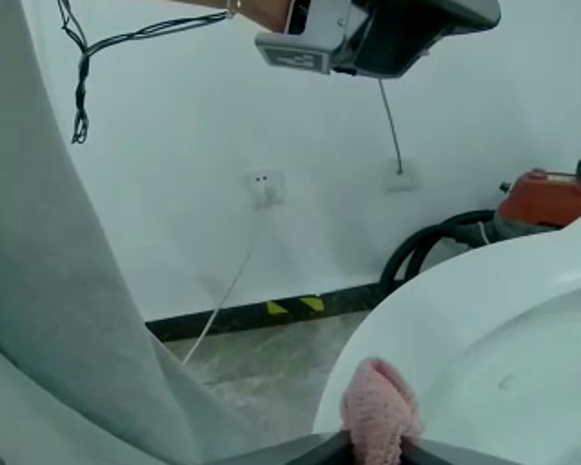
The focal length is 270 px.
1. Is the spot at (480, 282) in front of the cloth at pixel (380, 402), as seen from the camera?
no
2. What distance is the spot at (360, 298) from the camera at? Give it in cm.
80.9 cm
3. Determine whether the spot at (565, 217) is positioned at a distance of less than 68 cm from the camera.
yes
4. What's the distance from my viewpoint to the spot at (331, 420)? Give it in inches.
4.6 in
